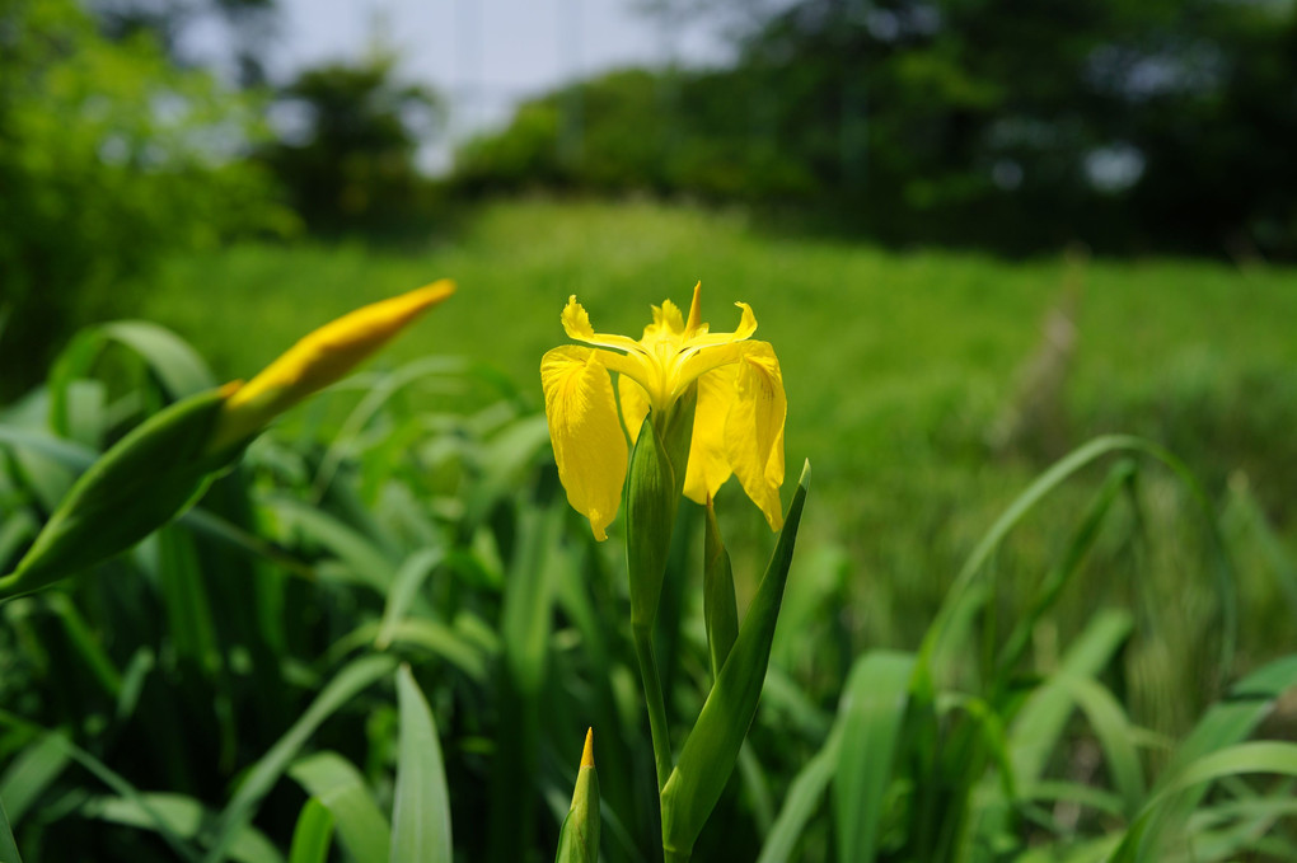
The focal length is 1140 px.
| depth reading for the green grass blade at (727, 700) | 0.320 metres |
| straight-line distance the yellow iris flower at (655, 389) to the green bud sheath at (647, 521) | 0.039 metres |
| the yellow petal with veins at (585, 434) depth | 0.320 metres |
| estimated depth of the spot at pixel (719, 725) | 0.320 metres |
